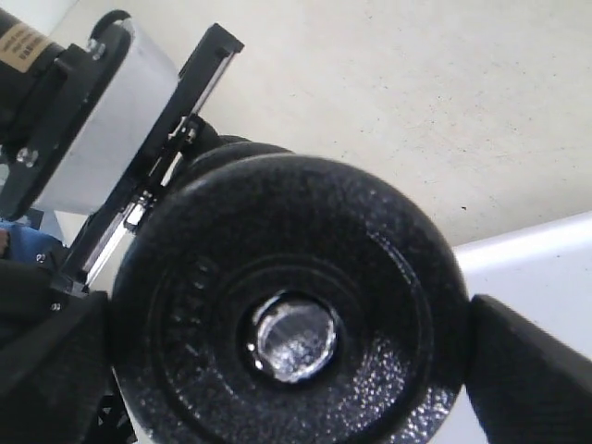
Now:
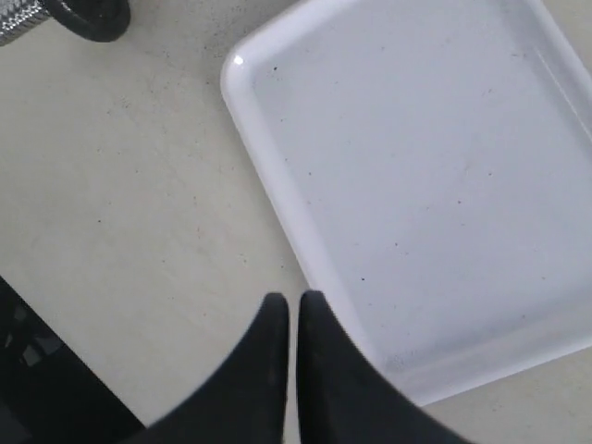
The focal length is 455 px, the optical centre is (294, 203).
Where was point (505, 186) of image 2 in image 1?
out of view
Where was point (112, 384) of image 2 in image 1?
out of view
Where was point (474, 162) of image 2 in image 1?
out of view
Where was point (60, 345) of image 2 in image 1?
out of view
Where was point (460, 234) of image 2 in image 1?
out of view
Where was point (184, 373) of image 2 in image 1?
out of view
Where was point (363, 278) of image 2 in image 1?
out of view
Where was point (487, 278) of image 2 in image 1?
out of view
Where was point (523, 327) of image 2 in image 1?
out of view
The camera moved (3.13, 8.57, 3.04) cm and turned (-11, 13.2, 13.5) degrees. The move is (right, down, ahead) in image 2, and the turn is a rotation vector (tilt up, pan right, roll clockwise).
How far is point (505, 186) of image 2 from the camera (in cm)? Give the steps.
In image 1: out of view, so can't triangulate
Depth ≈ 27.1 cm
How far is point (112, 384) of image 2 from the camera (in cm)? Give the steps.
In image 1: out of view, so can't triangulate
Depth ≈ 35.2 cm
